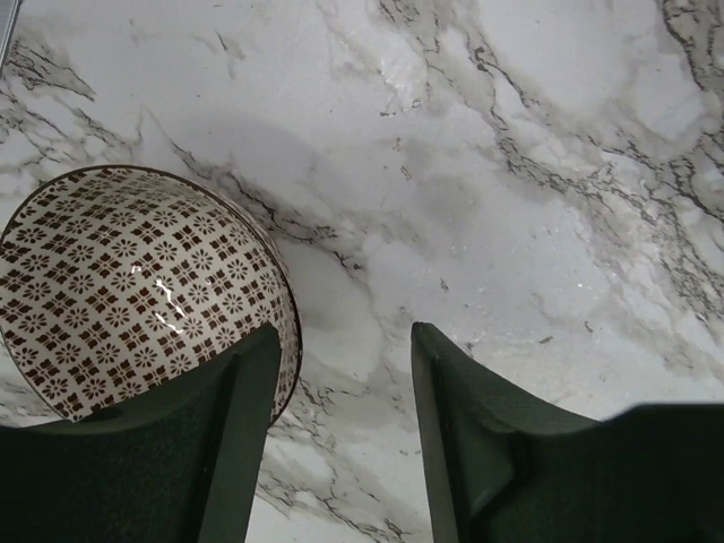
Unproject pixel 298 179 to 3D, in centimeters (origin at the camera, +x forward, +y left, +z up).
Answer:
(19.7, 3.0, 4.4)

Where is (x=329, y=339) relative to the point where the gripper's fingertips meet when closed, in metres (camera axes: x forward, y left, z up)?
(0.071, 0.011, -0.012)

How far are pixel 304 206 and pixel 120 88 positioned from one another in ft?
0.312

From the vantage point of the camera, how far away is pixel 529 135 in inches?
7.19

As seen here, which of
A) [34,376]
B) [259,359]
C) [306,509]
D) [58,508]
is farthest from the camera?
[306,509]

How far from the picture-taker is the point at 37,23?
0.615ft

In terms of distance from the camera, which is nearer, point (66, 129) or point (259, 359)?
point (259, 359)

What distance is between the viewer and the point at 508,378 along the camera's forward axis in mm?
217

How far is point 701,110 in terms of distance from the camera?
0.174 meters

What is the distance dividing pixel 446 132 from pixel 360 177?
0.134ft

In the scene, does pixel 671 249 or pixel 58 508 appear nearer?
pixel 58 508

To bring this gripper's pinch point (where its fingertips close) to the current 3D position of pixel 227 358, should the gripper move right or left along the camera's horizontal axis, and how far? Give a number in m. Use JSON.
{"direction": "left", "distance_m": 0.027}

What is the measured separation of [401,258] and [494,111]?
74 mm

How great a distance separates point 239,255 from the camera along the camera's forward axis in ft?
0.649

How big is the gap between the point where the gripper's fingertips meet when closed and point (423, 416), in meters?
0.043

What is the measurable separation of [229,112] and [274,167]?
1.18 inches

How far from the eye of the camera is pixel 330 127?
189 mm

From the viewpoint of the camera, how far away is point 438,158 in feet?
0.620

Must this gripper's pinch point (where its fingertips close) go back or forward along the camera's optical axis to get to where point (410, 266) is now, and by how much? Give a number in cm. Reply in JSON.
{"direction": "forward", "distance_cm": 5.6}

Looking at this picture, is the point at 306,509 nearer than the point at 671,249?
No

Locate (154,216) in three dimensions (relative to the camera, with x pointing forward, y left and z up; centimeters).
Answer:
(18.8, 9.0, 2.6)

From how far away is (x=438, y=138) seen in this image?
0.612 feet

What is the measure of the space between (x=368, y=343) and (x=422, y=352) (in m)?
0.103

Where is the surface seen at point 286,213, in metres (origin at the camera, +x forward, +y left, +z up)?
(0.203, 0.036, 0.029)

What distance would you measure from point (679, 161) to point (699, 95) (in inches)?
0.99

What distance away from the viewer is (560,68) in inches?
6.85

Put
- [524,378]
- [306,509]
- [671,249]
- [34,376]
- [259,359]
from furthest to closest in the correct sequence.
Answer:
[306,509], [524,378], [671,249], [34,376], [259,359]
